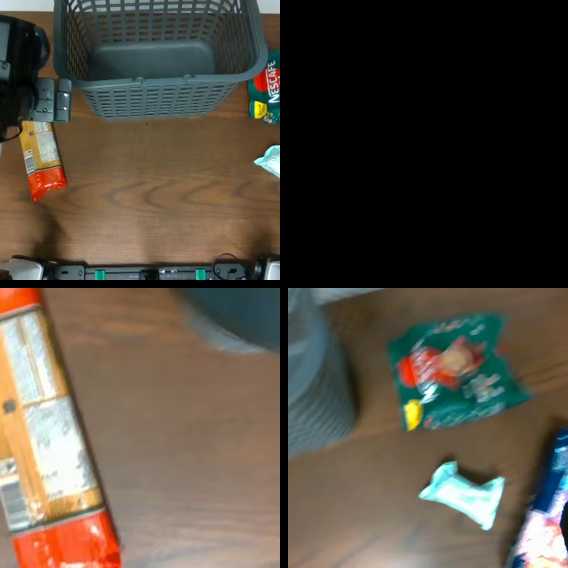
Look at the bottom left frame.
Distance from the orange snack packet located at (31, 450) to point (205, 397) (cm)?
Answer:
16.1 centimeters.
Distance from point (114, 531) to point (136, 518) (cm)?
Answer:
2.3 centimeters.
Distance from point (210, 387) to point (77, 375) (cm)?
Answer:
12.0 centimeters.
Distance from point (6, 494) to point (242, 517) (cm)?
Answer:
20.5 centimeters.
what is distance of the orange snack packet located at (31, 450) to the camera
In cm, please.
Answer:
40.0 centimeters.
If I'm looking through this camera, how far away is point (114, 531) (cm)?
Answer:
43.2 centimeters.
